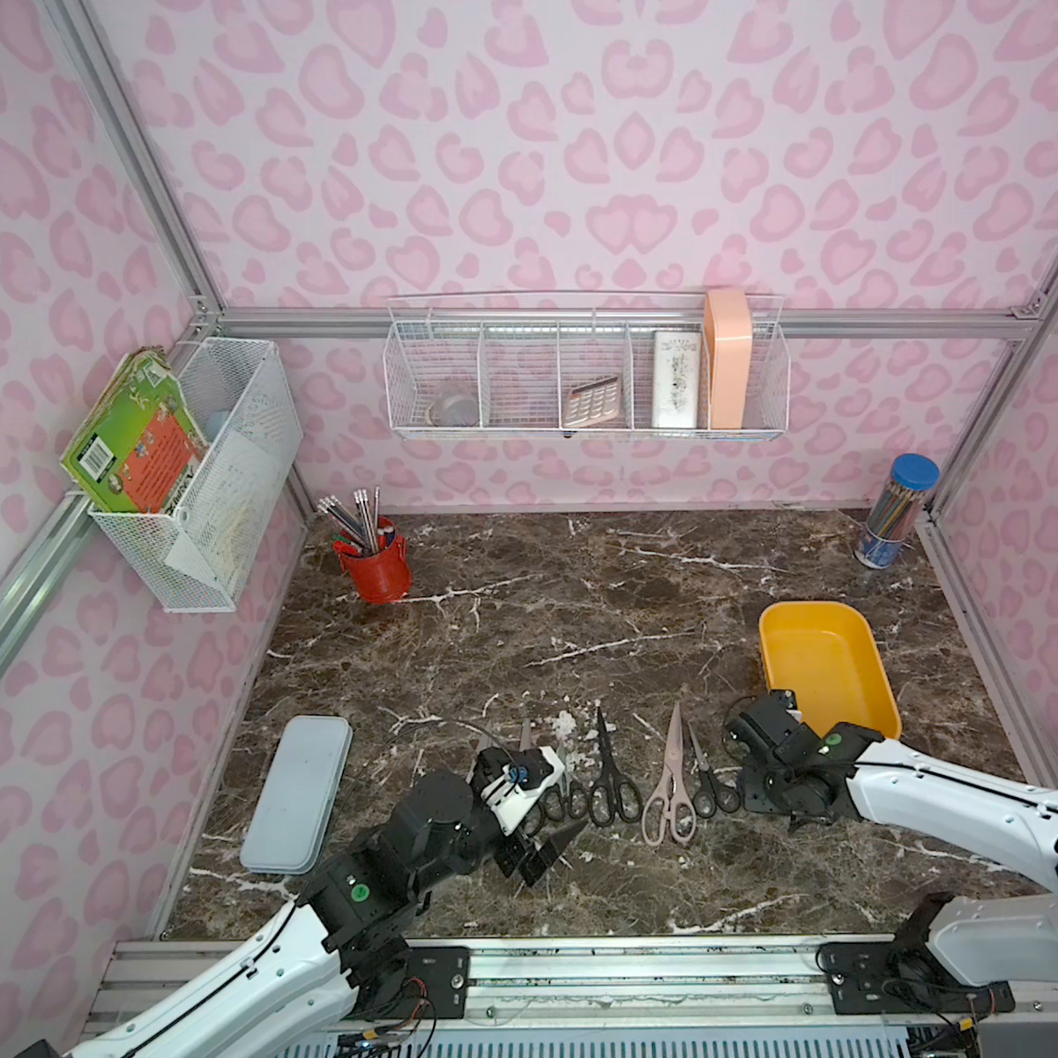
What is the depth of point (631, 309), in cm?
97.6
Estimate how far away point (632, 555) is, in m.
1.16
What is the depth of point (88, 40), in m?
0.71
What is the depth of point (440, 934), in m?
0.79
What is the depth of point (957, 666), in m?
1.01
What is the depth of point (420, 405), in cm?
101.1
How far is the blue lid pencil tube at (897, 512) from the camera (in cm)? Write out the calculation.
Actual size ≈ 21.7 cm
Opposite edges: (868, 569), (926, 454)
Apparent size = sqrt((926 - 868)^2 + (569 - 454)^2) = 129 px
Focal length ≈ 660 px
Distance from the camera = focal length * actual size / apparent size = 660 * 21.7 / 129 = 111.0 cm
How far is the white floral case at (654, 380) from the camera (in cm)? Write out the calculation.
Actual size ≈ 13.7 cm
Opposite edges: (653, 428), (655, 331)
Apparent size = sqrt((655 - 653)^2 + (428 - 331)^2) = 97 px
Distance from the camera = focal length * actual size / apparent size = 660 * 13.7 / 97 = 93.2 cm
